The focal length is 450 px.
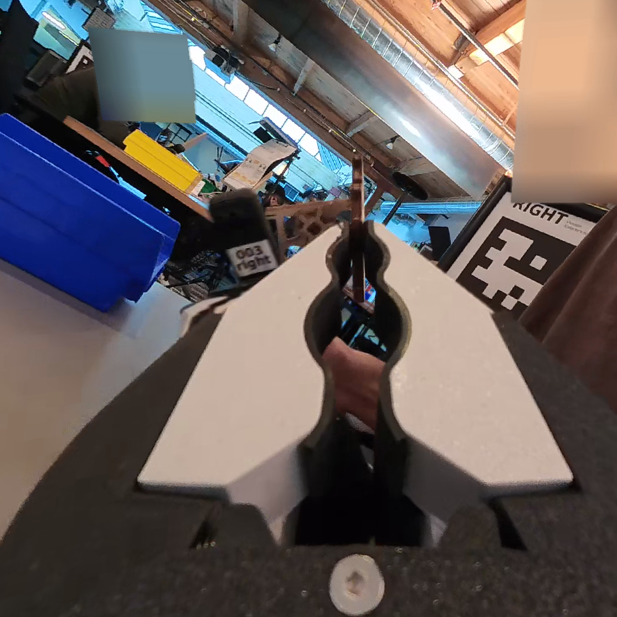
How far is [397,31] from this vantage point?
3.524 metres

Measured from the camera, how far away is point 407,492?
0.078 metres

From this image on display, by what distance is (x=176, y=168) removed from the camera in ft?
5.994

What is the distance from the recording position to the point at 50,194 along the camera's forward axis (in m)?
0.450

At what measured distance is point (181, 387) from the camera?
84 mm

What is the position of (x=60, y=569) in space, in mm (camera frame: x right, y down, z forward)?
(-29, 31, 61)

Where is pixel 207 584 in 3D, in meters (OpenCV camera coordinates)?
(-0.010, 0.030, 0.054)

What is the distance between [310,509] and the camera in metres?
0.273

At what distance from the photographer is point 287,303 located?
0.331 ft

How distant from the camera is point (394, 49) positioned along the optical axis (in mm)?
3562

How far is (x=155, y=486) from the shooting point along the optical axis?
69mm
